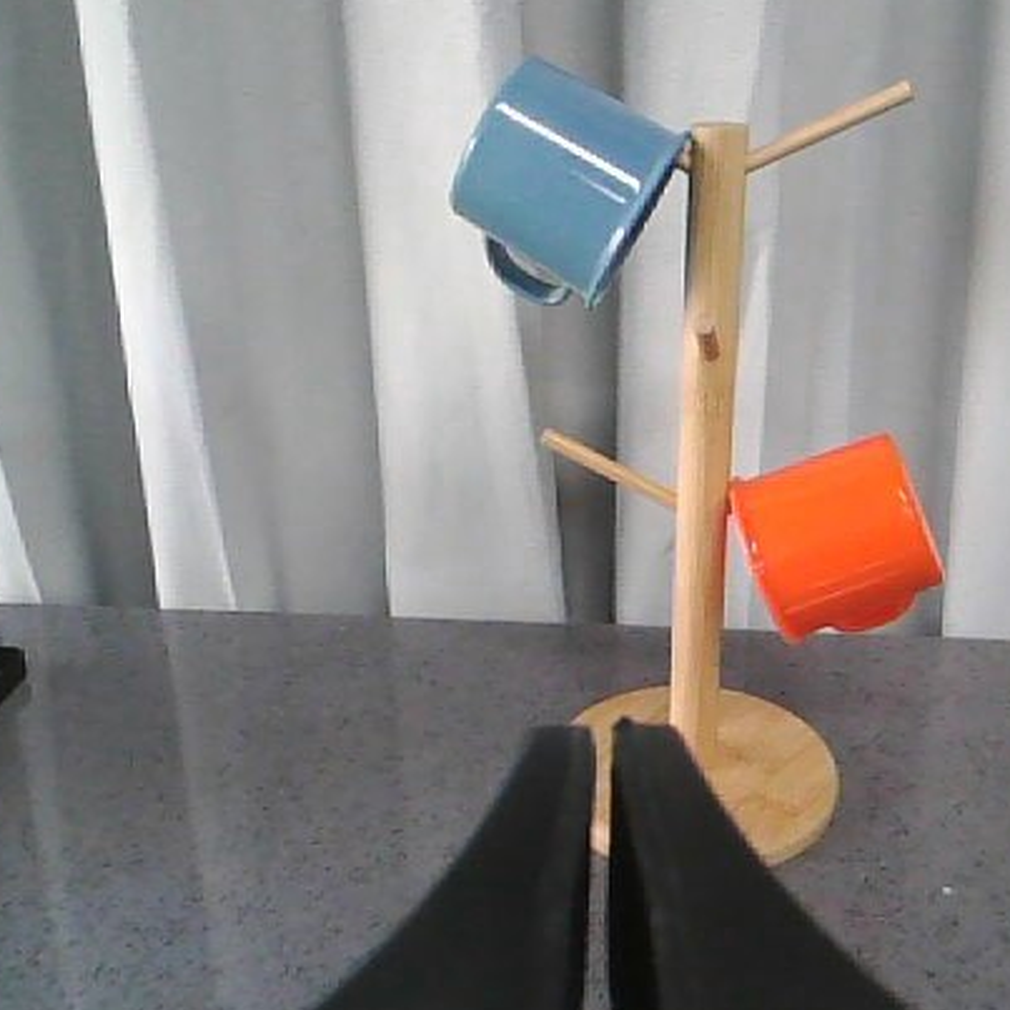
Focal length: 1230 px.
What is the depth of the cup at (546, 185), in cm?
45.7
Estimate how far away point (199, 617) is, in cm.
70.8
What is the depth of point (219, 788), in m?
0.560
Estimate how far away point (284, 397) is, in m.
0.687
